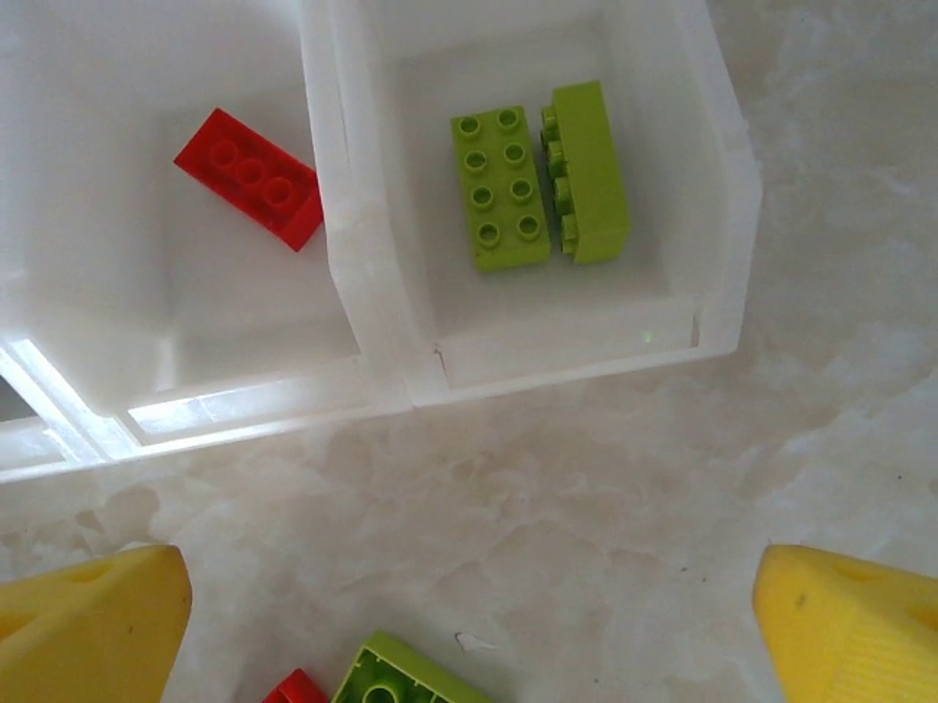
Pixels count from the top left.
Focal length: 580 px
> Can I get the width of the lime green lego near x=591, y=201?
~2.5 cm
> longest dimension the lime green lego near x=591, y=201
~7.0 cm
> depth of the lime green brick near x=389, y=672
~21.1 cm
